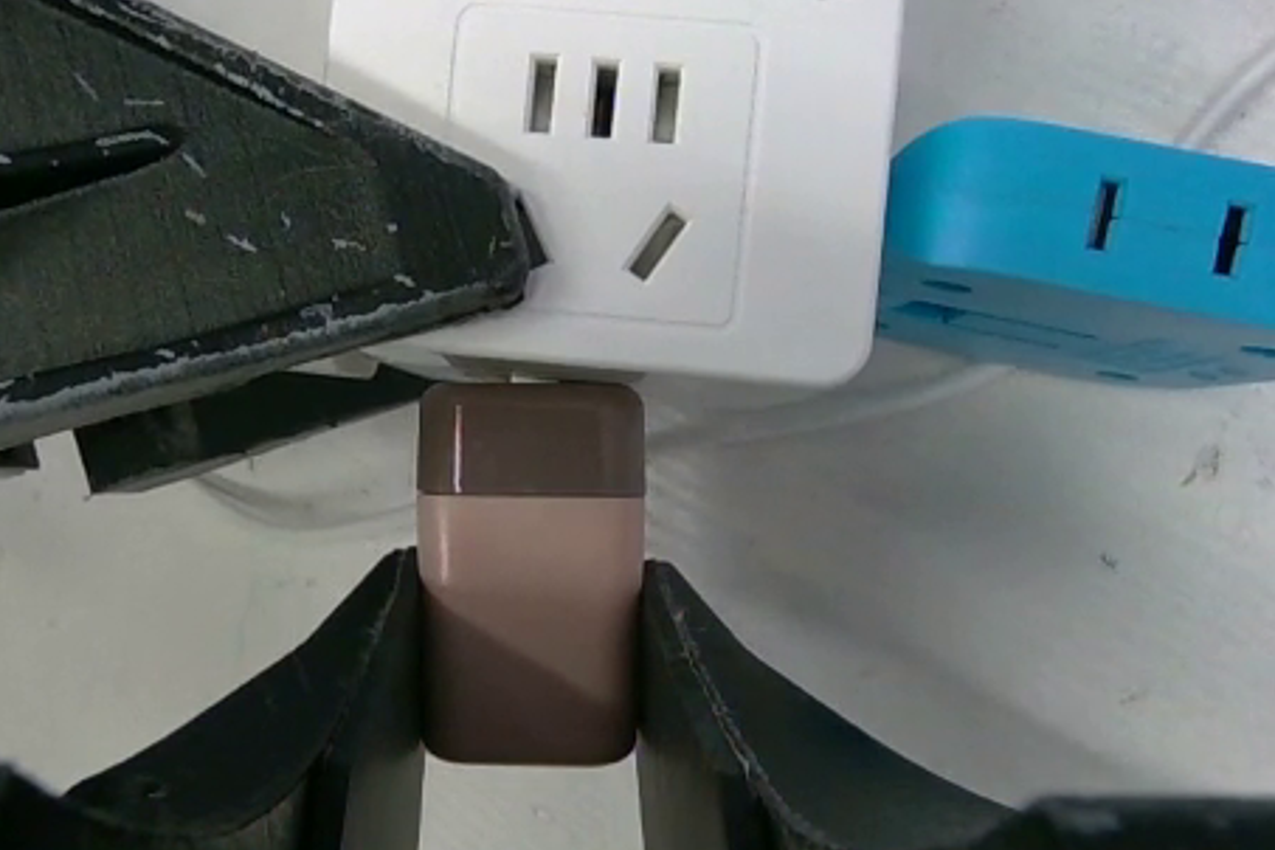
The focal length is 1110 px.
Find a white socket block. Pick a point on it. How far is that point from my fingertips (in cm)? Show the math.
Where the fingertips would meet: pixel (532, 587), depth: about 14.9 cm
White socket block: pixel (685, 125), depth: about 11.2 cm
Ahead = object depth - fingertip depth = 11.2 - 14.9 = -3.7 cm
Right of the fingertips: about 1.6 cm
Down from the fingertips: about -5.1 cm
Total distance = sqrt(ahead^2 + right^2 + down^2) = sqrt((-3.7)^2 + 1.6^2 + (-5.1)^2) = 6.5 cm
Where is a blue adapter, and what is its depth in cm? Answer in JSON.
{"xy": [1062, 251], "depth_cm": 11.5}
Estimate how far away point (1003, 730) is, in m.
0.186
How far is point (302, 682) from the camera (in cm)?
9.7
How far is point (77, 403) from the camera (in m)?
0.102
